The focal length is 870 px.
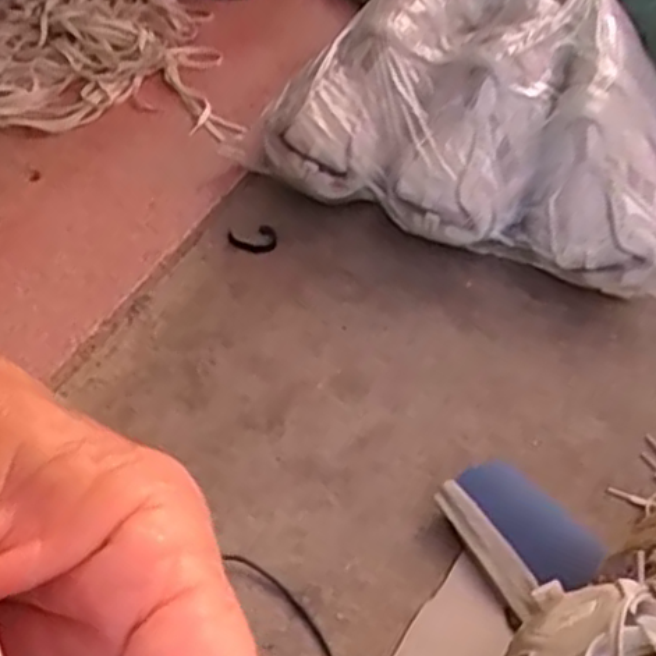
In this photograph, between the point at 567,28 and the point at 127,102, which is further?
the point at 127,102

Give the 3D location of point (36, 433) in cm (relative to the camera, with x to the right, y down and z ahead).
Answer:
(-4.7, 1.7, 13.8)

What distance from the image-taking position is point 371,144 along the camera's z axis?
1.022 m

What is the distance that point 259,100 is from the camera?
45.71 inches

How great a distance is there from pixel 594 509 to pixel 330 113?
0.521 metres

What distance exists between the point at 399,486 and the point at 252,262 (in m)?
0.342

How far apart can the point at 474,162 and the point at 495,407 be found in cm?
28.8

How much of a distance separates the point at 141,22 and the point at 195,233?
49.9 centimetres

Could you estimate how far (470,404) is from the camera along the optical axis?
83.3cm

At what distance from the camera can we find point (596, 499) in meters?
0.813

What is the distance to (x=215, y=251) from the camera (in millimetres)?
1042

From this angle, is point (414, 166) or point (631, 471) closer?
point (631, 471)

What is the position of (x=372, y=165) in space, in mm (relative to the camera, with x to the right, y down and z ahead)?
(50, -182, 992)

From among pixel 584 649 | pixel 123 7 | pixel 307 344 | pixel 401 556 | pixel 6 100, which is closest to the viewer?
pixel 584 649

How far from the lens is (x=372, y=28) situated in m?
1.059

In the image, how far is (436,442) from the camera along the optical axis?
2.665 feet

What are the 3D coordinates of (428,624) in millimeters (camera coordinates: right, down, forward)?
(82, 244, 702)

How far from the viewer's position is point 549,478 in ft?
2.730

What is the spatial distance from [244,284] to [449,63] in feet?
1.160

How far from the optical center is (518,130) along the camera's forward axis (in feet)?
3.383

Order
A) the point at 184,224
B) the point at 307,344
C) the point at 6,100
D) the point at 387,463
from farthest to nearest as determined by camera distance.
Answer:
the point at 6,100
the point at 184,224
the point at 307,344
the point at 387,463

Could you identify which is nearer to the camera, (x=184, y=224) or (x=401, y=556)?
(x=401, y=556)

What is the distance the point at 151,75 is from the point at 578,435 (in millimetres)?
815
